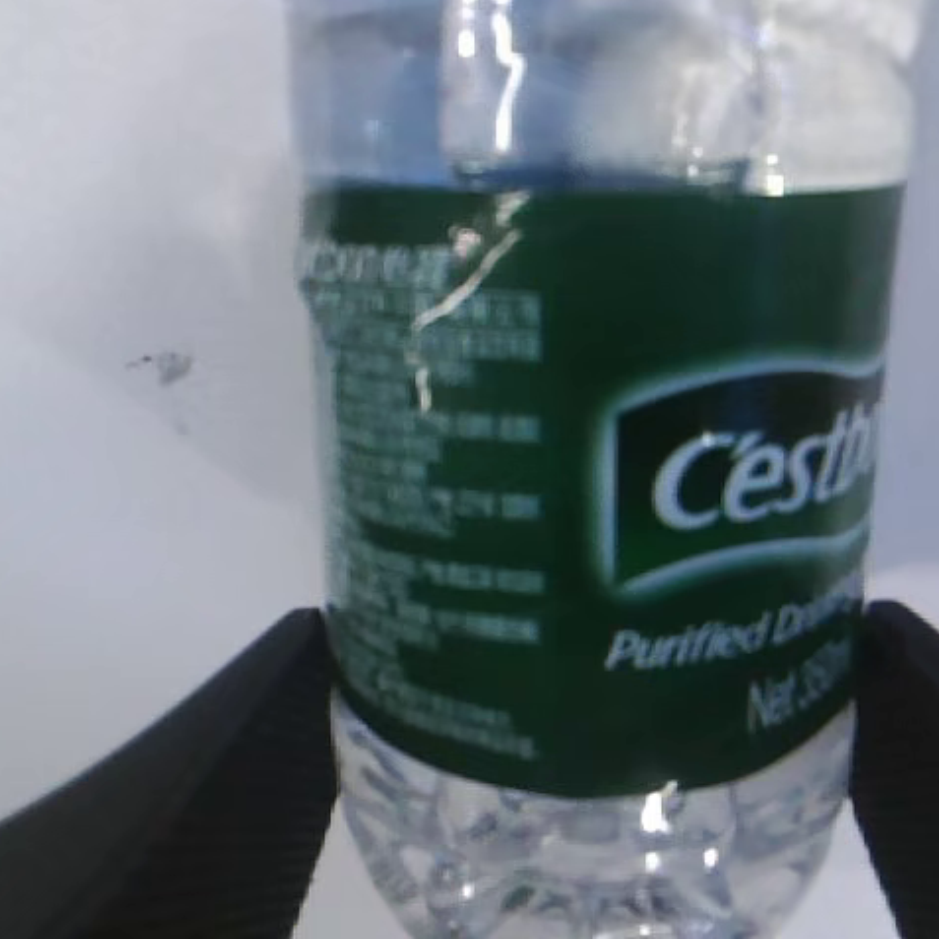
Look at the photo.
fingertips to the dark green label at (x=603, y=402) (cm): 5.1
